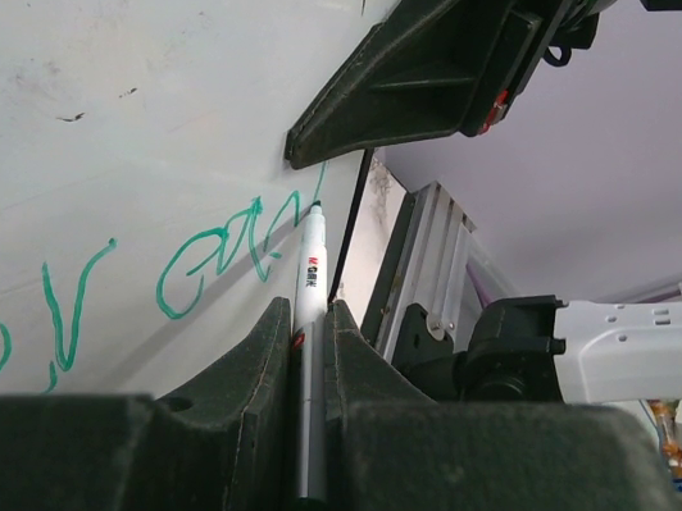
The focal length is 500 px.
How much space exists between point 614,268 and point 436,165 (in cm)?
27.8

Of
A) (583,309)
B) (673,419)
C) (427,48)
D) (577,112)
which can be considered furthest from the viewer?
(673,419)

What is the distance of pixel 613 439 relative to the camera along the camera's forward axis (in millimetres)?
33

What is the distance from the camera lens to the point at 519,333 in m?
0.368

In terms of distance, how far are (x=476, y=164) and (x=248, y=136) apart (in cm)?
52.1

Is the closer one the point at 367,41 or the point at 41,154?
the point at 41,154

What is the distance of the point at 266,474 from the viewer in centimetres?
8.2

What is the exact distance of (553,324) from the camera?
367 mm

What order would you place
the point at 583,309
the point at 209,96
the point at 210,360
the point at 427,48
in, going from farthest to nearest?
1. the point at 583,309
2. the point at 210,360
3. the point at 427,48
4. the point at 209,96

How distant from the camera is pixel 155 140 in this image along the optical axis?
0.127 meters

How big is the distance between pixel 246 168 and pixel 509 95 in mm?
114

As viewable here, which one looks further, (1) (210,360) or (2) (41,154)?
(1) (210,360)

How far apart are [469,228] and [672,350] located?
15.38 inches

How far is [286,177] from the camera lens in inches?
7.11

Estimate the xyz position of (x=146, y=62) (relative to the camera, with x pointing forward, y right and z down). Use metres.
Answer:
(0.113, -0.045, -0.044)

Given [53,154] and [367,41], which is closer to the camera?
[53,154]

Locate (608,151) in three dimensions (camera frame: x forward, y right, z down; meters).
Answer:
(0.568, 0.303, -0.118)

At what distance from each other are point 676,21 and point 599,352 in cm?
34.4

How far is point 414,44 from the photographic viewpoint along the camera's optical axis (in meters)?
0.170

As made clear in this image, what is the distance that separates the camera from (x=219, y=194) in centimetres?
15.8

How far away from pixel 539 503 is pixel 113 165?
0.399 ft

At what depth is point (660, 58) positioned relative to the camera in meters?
0.489

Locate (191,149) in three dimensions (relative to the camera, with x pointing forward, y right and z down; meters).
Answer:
(0.137, -0.041, -0.029)
